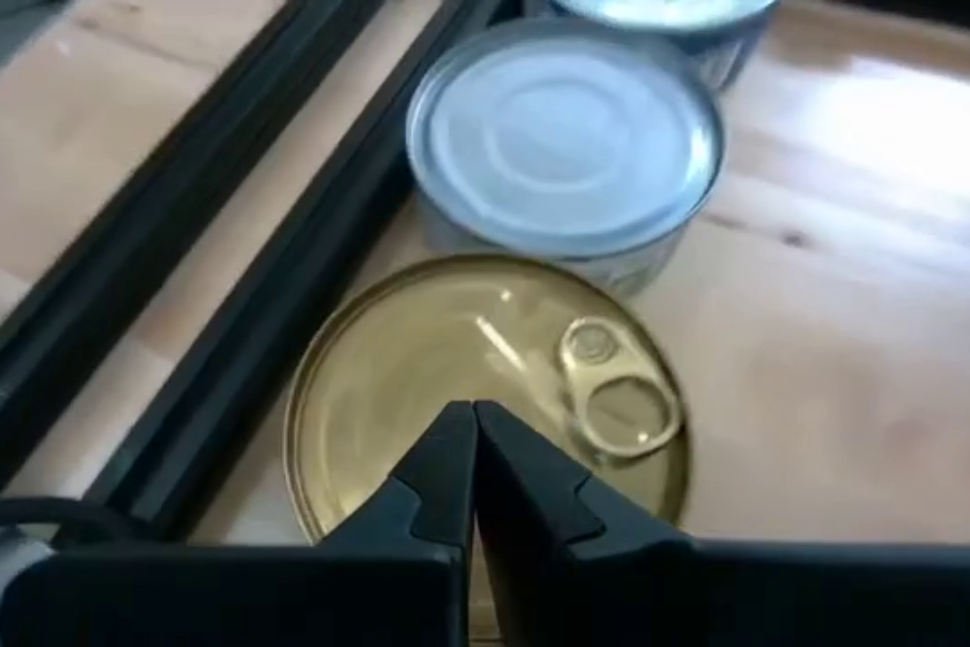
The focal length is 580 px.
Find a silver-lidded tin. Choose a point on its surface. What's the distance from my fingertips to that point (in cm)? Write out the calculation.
Where the fingertips would meet: pixel (478, 430), depth ≈ 11.0 cm
Silver-lidded tin: pixel (566, 133), depth ≈ 16.5 cm
Forward = object depth − fingertip depth = 16.5 − 11.0 = 5.5 cm
Right of the fingertips ≈ 3.0 cm
Down from the fingertips ≈ -7.4 cm
Distance = √(forward² + right² + down²) = √(5.5² + 3.0² + (-7.4)²) = 9.7 cm
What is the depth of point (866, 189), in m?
0.178
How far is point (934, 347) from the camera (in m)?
0.154
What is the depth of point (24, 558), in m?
0.130
